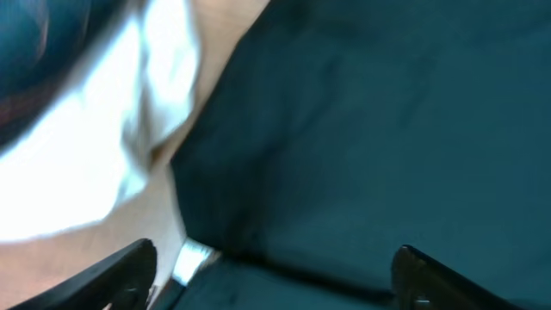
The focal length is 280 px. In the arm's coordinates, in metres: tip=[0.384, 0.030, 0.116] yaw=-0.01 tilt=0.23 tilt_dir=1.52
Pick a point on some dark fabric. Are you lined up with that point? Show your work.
Dark fabric: pixel (366, 147)
Going straight down, the gripper lands at: (274, 164)
Gap right in the picture ≈ 0.069 m
Gap up in the picture ≈ 0.014 m
Picture right, in the arm's axes = (cos(yaw), sin(yaw)) = (cos(-0.01), sin(-0.01)) = (1.000, -0.010)
Picture up, in the arm's axes = (-sin(yaw), cos(yaw)) = (0.010, 1.000)
Move = gap right × picture right + gap up × picture up = 0.069 × (1.000, -0.010) + 0.014 × (0.010, 1.000) = (0.069, 0.013) m
Goal = tip + move = (0.384, 0.030) + (0.069, 0.013) = (0.453, 0.043) m
Distance to move = √(0.069² + 0.013²) = 0.070 m
Lined up (within 0.02 m)? 0.070 ≥ 0.02, so no
